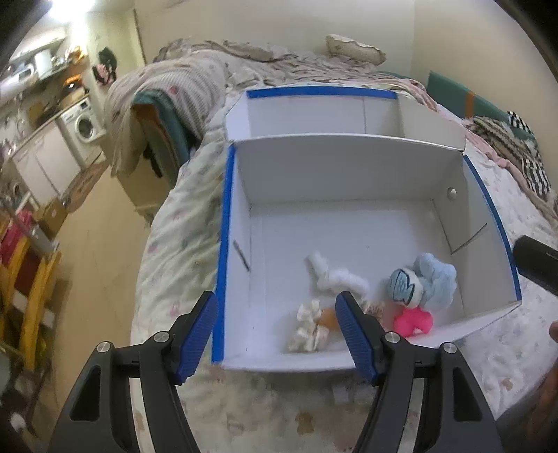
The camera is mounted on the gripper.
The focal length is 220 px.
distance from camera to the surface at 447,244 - 27 centimeters
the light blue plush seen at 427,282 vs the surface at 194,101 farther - the surface at 194,101
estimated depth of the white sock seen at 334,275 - 24 centimeters
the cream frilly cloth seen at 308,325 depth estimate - 21 centimeters
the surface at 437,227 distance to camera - 29 centimeters
